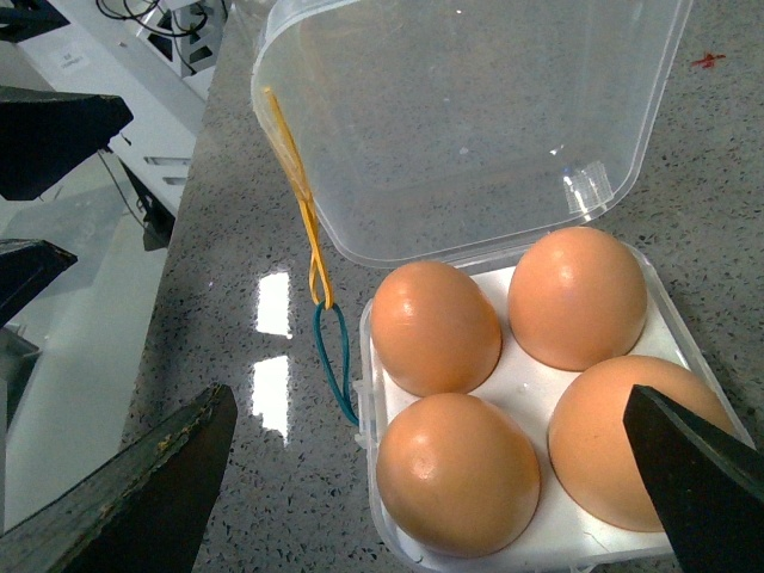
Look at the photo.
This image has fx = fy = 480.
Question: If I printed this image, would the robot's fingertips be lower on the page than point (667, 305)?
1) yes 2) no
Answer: 1

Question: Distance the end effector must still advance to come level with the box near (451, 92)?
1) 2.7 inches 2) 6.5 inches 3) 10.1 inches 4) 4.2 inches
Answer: 1

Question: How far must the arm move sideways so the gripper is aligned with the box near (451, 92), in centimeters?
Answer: right 1.1 centimeters

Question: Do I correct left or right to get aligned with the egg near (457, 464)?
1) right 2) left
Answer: 1

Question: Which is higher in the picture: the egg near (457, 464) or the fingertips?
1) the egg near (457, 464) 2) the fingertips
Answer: 2

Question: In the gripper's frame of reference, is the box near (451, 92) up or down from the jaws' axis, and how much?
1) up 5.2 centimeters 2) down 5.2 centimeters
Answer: 1

